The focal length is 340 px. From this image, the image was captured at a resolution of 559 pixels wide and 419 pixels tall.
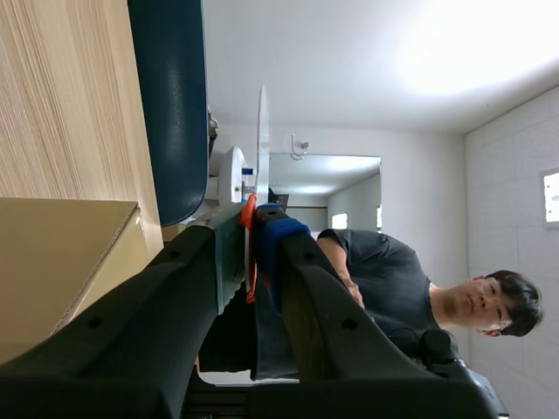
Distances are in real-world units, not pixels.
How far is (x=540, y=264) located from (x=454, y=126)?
1131 millimetres

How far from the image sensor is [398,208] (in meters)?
2.63

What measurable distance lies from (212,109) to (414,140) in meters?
1.56

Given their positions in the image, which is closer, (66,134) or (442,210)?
(66,134)

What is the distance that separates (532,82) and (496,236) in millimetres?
993

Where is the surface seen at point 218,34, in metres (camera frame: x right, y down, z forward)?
(-0.311, -0.816, 1.601)

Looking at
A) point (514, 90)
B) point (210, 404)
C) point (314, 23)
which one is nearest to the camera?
point (210, 404)

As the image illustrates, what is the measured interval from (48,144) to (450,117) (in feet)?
8.53

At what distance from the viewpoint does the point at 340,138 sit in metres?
2.67

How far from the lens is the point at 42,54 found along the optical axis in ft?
0.85

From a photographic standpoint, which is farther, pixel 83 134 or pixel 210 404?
pixel 210 404

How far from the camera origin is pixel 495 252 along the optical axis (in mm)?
2303

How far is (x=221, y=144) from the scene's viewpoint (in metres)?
2.65

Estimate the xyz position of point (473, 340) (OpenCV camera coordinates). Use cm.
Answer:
(137.9, 97.0, 246.6)

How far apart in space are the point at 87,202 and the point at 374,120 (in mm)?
2511

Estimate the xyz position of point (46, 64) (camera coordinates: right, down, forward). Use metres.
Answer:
(-0.188, -0.113, 0.267)

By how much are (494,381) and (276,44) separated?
8.182ft

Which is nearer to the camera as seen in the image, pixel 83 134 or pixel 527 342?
pixel 83 134

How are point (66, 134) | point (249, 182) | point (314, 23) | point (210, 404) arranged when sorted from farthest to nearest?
point (249, 182) > point (314, 23) > point (210, 404) > point (66, 134)

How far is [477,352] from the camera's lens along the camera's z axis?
2.43 metres

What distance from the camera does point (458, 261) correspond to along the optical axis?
8.497ft

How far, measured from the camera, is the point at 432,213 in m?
2.63

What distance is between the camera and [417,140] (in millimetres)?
2684
